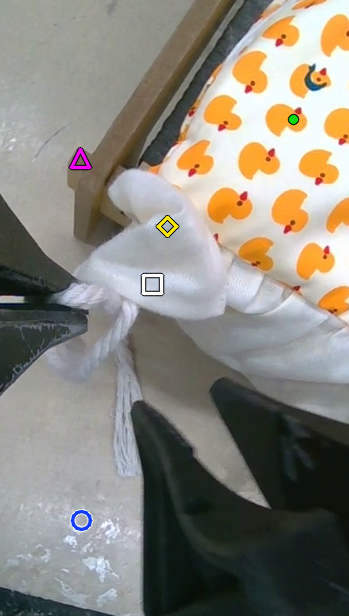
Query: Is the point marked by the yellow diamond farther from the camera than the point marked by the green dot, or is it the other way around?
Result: the point marked by the green dot
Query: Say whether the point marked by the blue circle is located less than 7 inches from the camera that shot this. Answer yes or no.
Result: no
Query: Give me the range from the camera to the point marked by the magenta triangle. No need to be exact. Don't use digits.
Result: eight inches
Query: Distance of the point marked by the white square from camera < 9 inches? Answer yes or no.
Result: yes
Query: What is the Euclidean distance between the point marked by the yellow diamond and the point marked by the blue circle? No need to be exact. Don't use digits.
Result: nine inches
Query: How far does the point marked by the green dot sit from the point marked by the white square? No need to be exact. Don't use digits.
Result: four inches
